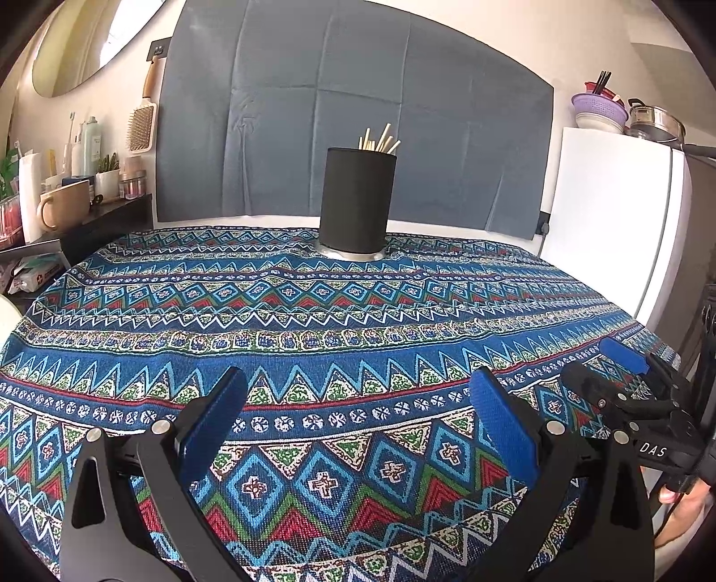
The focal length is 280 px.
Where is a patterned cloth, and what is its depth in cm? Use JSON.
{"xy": [356, 463], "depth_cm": 12.9}
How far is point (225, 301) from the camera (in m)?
0.258
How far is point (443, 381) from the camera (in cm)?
19.6
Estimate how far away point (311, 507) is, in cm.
10.0
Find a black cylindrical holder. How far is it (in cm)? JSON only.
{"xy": [359, 176], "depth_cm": 36.3}
